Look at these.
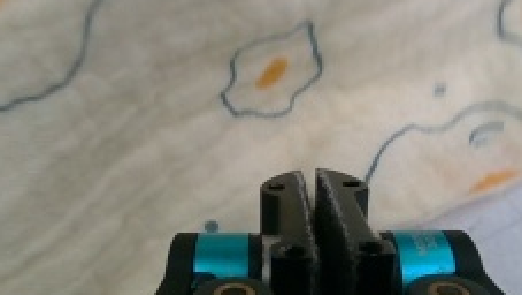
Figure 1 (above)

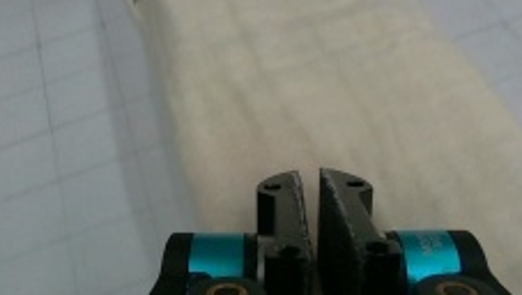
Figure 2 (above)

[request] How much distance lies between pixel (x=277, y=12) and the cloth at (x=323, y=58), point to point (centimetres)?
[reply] approx. 2.6 centimetres
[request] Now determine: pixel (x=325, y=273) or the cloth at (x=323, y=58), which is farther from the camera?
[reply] the cloth at (x=323, y=58)
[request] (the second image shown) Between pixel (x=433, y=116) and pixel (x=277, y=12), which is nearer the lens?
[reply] pixel (x=433, y=116)
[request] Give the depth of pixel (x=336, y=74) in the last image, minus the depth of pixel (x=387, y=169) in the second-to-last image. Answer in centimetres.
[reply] 2.4 centimetres
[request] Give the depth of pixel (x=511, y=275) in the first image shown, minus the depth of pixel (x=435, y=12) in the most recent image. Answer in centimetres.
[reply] -4.9 centimetres
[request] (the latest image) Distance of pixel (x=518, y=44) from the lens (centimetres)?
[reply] approx. 15.2 centimetres
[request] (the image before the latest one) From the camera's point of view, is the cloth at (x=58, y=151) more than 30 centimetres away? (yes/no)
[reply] no
